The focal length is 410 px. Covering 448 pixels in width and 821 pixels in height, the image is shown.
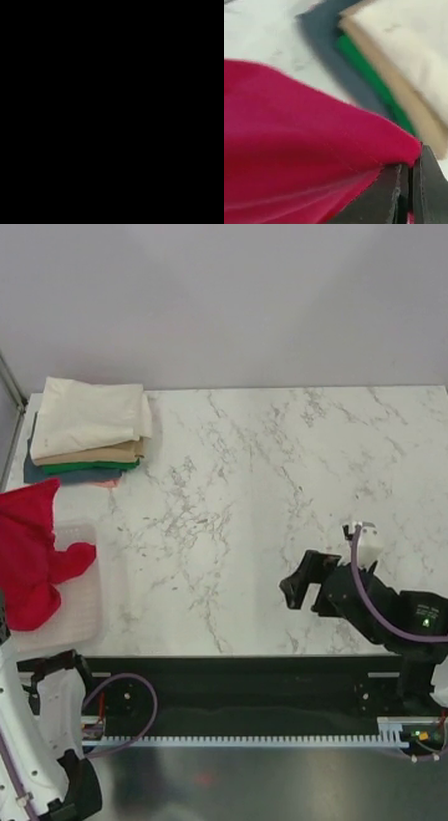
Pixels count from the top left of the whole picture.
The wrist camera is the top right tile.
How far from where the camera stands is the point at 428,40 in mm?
512

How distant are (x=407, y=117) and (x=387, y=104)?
3.4 cm

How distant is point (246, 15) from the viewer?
1.783 feet

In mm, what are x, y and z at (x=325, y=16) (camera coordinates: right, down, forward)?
(-13, -125, 544)

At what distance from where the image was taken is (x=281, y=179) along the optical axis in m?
0.170

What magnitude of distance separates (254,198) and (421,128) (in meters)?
0.397

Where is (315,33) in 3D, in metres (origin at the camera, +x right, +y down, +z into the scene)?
(-0.025, -0.102, 0.544)

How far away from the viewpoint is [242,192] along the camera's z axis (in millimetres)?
174

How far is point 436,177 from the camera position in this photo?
10.7cm

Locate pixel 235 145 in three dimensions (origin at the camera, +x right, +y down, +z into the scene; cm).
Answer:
(-4.0, 1.4, 17.6)

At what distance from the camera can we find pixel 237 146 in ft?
0.577

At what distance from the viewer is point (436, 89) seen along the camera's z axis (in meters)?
0.501

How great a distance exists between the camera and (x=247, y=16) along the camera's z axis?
0.543m

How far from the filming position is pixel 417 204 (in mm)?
92

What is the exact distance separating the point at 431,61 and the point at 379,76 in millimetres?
73
